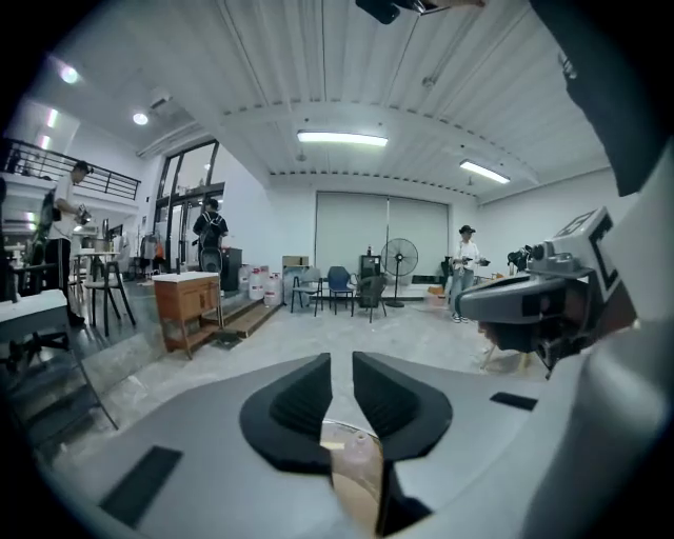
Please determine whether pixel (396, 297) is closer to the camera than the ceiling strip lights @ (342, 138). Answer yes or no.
No
